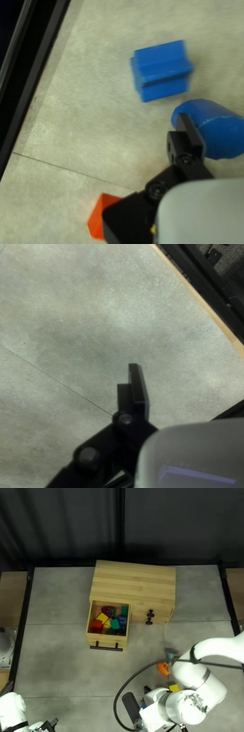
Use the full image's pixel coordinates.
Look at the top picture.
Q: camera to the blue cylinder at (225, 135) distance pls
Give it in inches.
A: 6.0
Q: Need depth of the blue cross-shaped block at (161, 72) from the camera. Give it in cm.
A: 18.4
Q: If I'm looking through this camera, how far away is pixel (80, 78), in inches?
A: 8.2
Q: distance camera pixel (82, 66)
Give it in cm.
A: 20.6
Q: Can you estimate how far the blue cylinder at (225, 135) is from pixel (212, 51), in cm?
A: 10.4
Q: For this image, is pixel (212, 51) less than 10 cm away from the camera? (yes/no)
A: no
